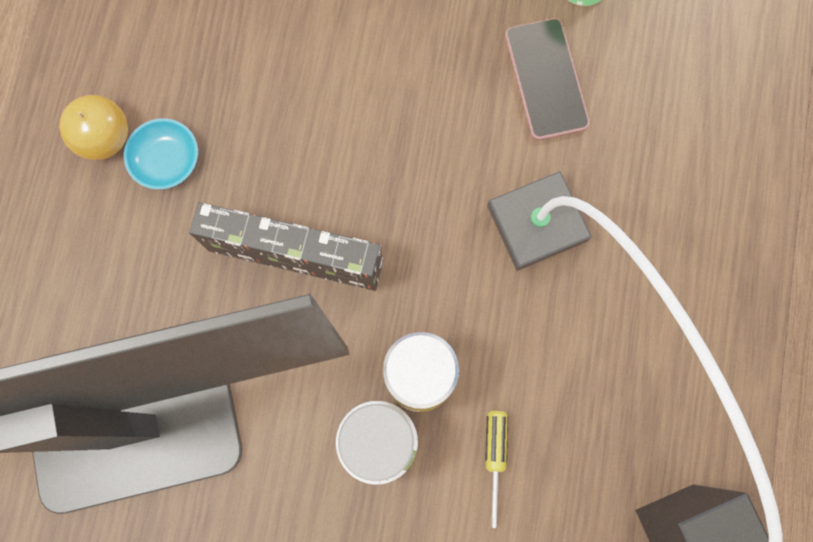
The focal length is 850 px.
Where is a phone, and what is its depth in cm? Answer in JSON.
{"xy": [546, 79], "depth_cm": 99.1}
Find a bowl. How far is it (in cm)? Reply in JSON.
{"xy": [160, 153], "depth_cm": 98.1}
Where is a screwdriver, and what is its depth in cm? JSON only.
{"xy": [496, 452], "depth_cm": 89.5}
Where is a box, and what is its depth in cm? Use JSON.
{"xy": [287, 246], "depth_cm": 87.1}
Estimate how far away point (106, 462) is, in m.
0.907
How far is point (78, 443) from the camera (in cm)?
74.9
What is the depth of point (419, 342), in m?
0.830
